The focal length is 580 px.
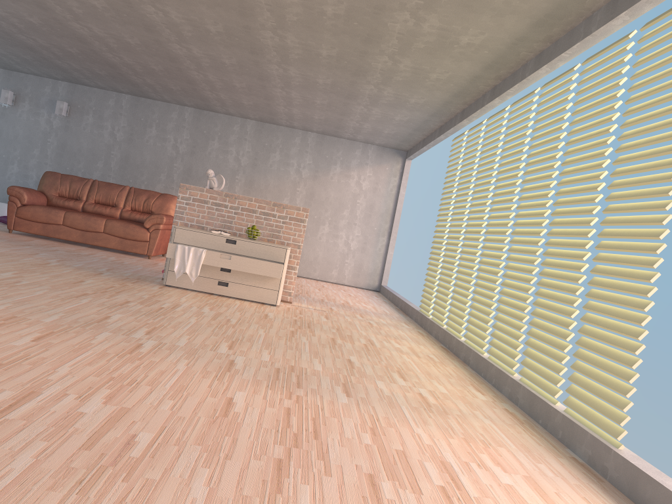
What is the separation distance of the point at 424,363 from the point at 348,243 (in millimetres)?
5700

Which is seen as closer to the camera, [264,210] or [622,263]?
[622,263]

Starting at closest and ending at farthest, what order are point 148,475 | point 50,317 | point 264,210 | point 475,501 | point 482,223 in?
point 148,475 < point 475,501 < point 50,317 < point 482,223 < point 264,210

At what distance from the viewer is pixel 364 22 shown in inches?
176

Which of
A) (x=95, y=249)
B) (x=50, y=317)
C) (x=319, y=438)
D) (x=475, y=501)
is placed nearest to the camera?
(x=475, y=501)

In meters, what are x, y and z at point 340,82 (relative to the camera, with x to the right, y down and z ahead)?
(0.05, -1.85, 6.34)

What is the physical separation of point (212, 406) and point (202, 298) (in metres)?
3.06

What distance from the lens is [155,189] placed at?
9.80 m

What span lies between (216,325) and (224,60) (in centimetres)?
336

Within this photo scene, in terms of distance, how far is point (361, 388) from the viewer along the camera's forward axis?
3308 mm

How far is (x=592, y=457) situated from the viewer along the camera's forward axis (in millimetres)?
2680

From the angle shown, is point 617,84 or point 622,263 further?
point 617,84

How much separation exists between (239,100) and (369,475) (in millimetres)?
7102

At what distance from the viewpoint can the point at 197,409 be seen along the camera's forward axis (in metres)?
2.44

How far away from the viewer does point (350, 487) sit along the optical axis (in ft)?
6.44

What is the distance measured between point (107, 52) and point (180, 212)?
7.84ft

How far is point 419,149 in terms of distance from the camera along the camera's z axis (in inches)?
349

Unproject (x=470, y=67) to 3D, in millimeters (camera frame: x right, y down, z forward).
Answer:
(1159, -1595, 5025)

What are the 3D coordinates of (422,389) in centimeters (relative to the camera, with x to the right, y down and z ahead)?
(53, 84, 356)

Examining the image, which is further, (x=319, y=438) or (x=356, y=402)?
(x=356, y=402)

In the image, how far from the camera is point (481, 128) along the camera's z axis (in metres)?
5.69

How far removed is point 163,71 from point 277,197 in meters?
3.05

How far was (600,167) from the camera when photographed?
3182 mm
